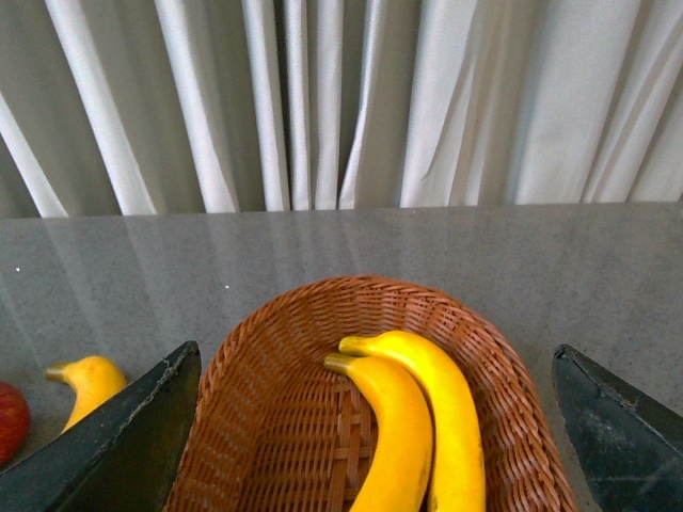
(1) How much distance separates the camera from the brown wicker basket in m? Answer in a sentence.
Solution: The brown wicker basket sits about 0.336m away.
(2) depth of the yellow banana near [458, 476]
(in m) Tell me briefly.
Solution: Approximately 0.257m.
